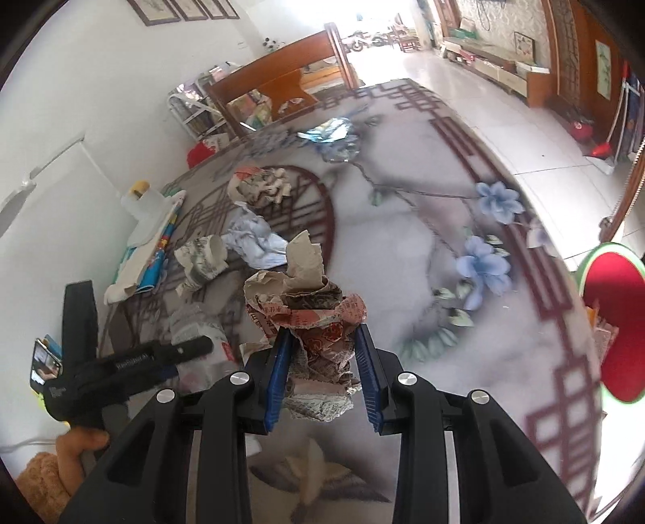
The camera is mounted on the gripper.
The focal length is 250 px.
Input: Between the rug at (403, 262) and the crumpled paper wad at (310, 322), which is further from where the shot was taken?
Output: The rug
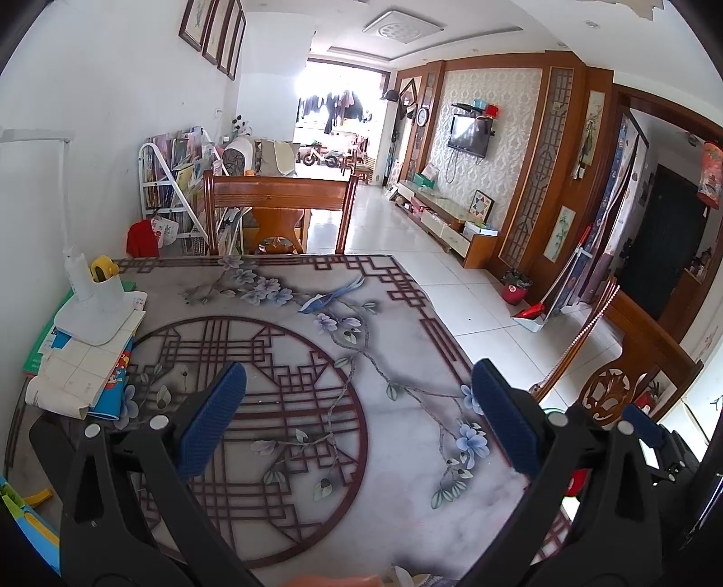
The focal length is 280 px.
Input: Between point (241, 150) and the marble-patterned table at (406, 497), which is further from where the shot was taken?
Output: Point (241, 150)
